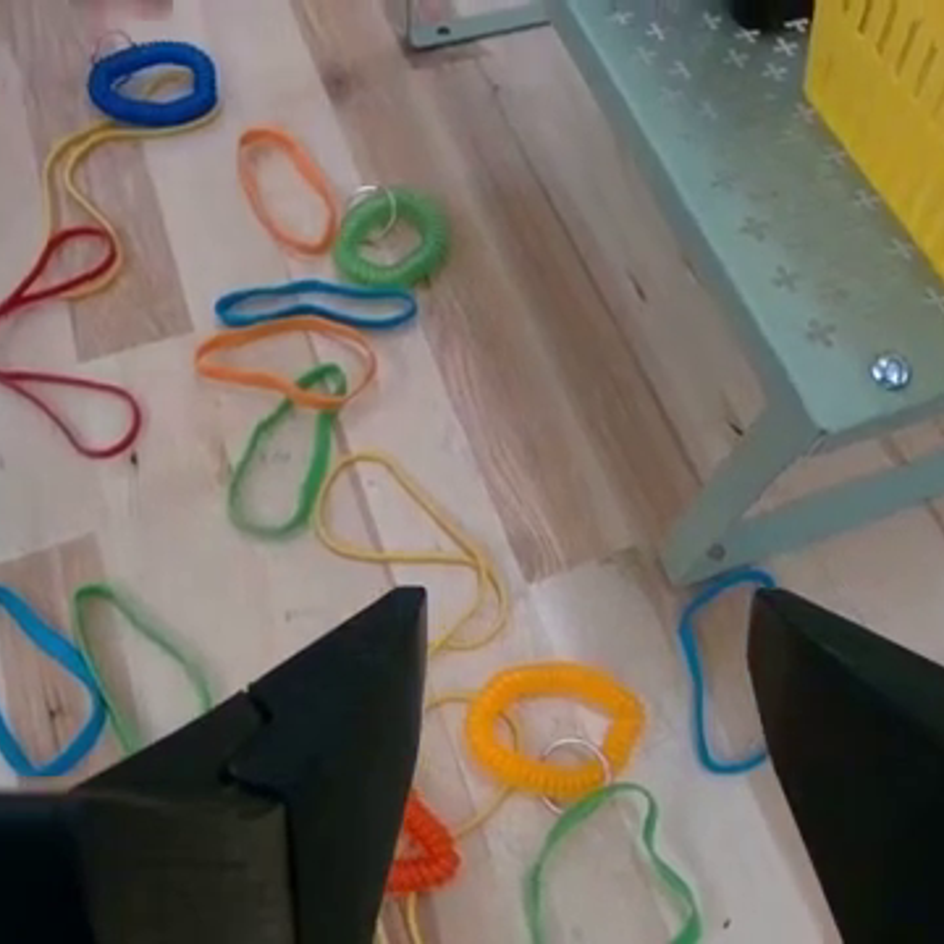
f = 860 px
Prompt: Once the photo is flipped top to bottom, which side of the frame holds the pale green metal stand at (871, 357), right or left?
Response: right

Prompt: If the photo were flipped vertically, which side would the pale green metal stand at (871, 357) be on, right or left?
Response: right

